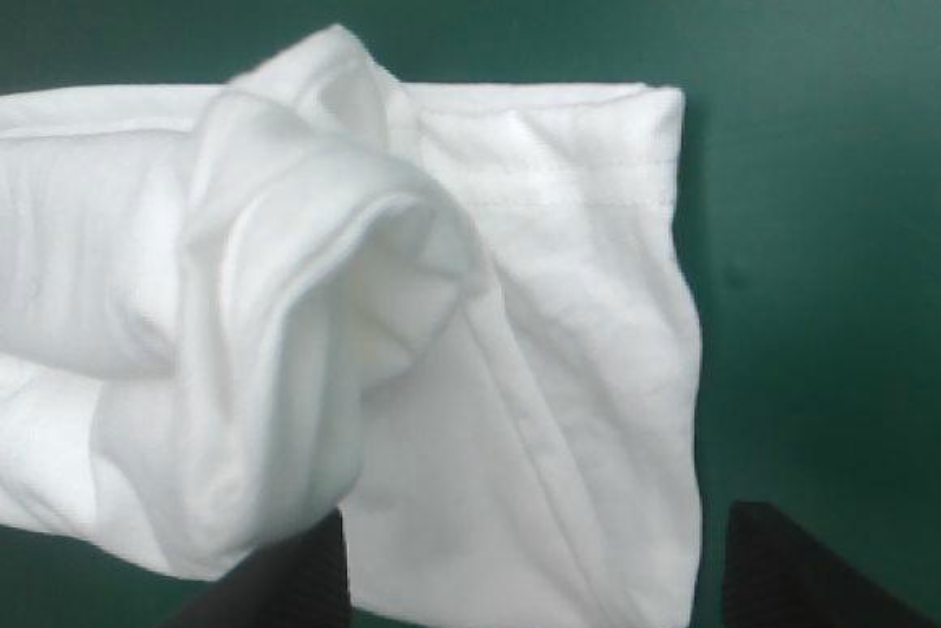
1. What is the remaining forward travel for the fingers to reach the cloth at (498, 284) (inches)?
The remaining forward travel before the fingers are even with the cloth at (498, 284) is 2.2 in.
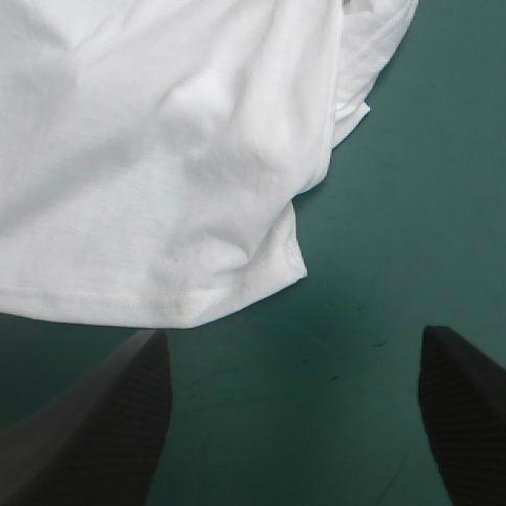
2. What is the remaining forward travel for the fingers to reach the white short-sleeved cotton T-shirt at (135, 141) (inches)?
The remaining forward travel before the fingers are even with the white short-sleeved cotton T-shirt at (135, 141) is 7.9 in.
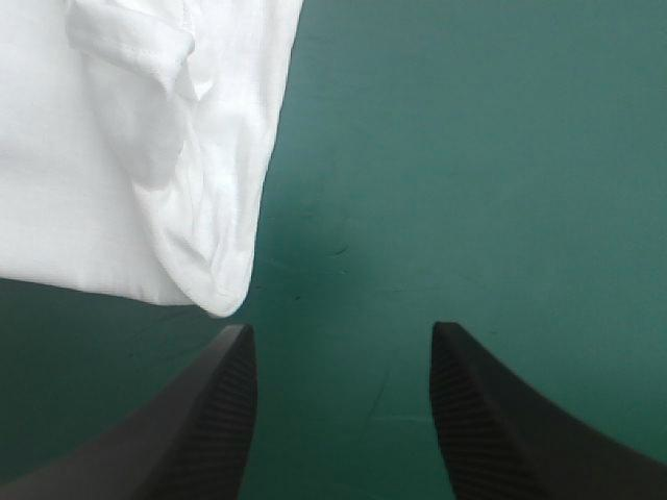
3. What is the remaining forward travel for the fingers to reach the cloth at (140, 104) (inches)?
The remaining forward travel before the fingers are even with the cloth at (140, 104) is 4.8 in.
